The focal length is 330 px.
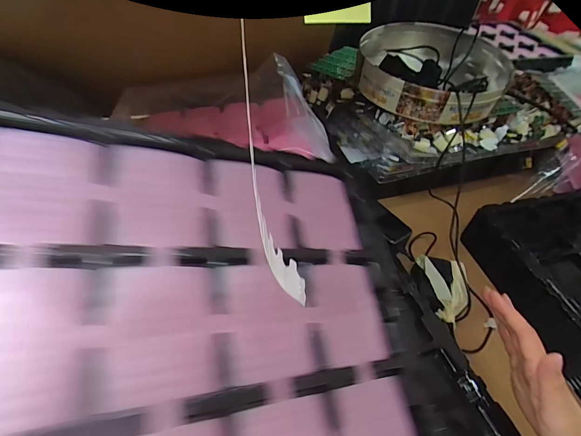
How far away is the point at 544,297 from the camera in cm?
47.9

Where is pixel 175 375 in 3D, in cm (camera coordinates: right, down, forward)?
(-7.7, 10.5, 22.0)

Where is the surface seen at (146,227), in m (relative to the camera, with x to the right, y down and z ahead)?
(-0.112, 0.007, 0.256)

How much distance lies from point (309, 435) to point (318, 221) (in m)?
0.186

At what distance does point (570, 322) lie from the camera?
44.4 cm

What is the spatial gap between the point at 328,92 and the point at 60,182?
553mm

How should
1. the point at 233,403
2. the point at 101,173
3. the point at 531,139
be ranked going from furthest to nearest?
1. the point at 531,139
2. the point at 101,173
3. the point at 233,403

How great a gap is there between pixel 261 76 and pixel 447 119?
0.397 meters

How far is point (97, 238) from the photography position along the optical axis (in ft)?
0.779

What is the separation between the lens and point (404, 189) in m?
0.719

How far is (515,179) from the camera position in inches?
28.77

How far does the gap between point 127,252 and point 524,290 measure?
556 millimetres

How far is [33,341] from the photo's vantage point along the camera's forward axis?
0.197 meters

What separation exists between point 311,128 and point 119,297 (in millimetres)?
446

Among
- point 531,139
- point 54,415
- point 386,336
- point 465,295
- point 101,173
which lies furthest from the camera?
point 531,139

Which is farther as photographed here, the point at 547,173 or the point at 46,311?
the point at 547,173

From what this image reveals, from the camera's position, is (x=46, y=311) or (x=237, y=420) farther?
(x=237, y=420)

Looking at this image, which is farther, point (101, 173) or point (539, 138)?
point (539, 138)

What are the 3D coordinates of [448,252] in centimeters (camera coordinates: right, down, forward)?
(26.2, 5.8, 54.9)

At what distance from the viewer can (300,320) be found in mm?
282

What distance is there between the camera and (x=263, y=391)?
244mm

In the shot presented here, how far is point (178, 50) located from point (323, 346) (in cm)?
76.7

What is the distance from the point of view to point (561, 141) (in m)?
0.661
